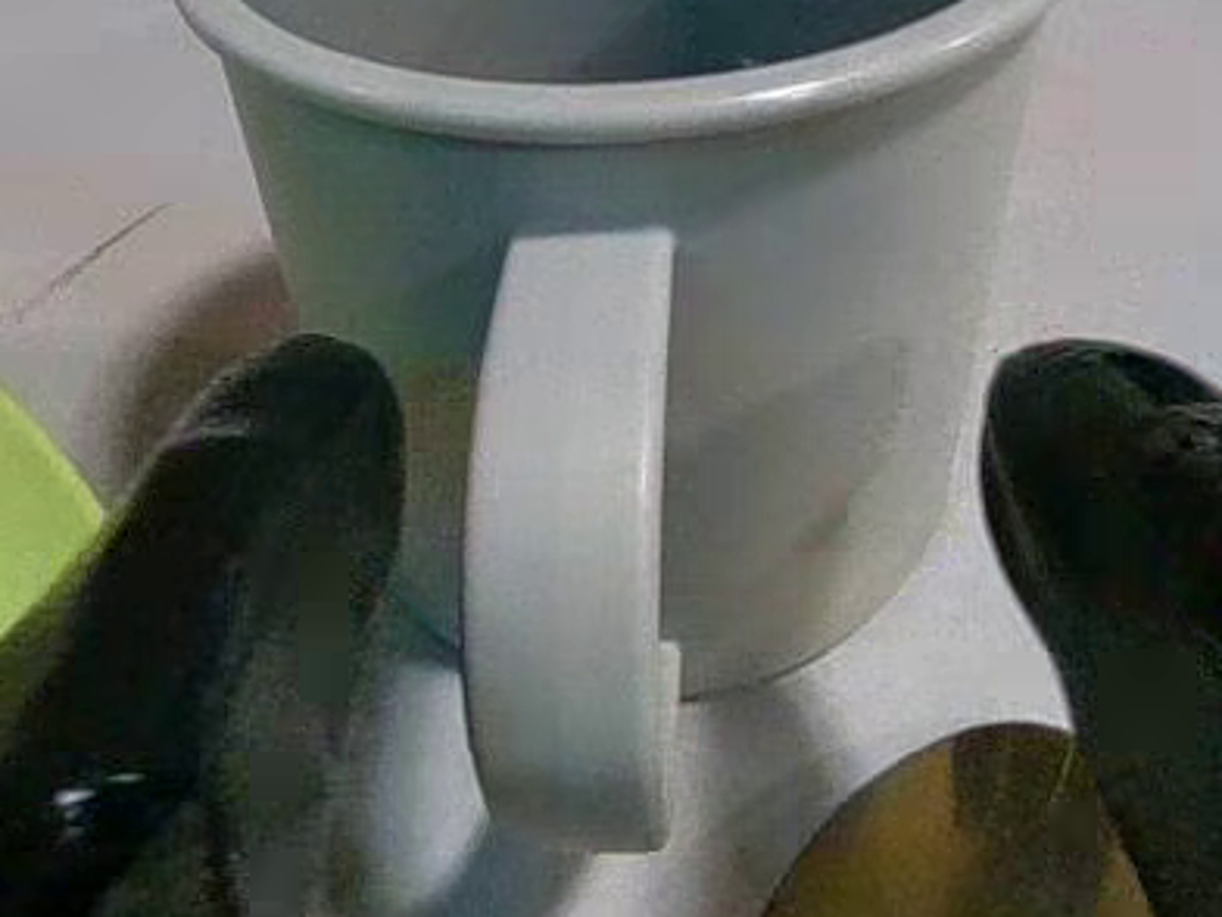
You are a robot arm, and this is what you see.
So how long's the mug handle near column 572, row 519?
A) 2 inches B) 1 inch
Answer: A)
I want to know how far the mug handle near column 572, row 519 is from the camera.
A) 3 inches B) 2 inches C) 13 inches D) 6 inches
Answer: A)
